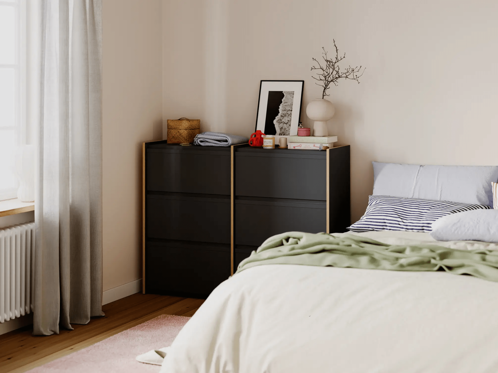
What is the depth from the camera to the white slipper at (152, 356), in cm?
271.5
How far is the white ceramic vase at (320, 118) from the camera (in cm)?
365.4
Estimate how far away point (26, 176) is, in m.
3.178
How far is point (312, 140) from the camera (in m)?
3.578
